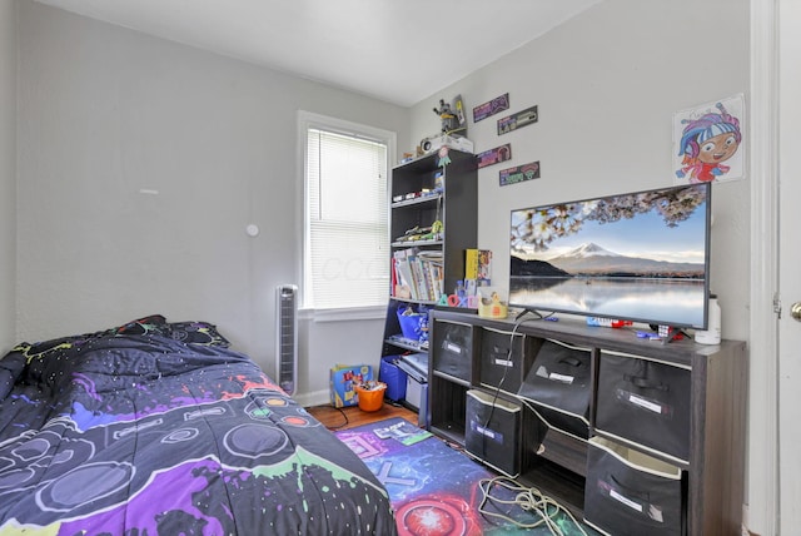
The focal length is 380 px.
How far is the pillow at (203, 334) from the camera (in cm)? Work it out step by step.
Edges: (170, 334), (227, 340)
Physical size: about 34.2 cm
Size in pixels = sqrt((227 - 170)^2 + (340 - 334)^2) = 57 px
Distance = focal length * physical size / size in pixels = 380 * 34.2 / 57 = 228.0 cm
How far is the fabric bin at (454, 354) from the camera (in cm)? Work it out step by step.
Edges: (452, 322), (453, 377)
Physical size: about 31.7 cm
Size in pixels = sqrt((453 - 452)^2 + (377 - 322)^2) = 55 px
Distance = focal length * physical size / size in pixels = 380 * 31.7 / 55 = 219.0 cm
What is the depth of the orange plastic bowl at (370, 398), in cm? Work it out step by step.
Edges: (354, 388), (386, 388)
Physical size: about 22.7 cm
Size in pixels = 386 - 354 = 32 px
Distance = focal length * physical size / size in pixels = 380 * 22.7 / 32 = 269.6 cm
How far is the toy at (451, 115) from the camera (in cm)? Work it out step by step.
Edges: (458, 94), (458, 134)
Physical size: about 27.9 cm
Size in pixels = 134 - 94 = 40 px
Distance = focal length * physical size / size in pixels = 380 * 27.9 / 40 = 265.1 cm
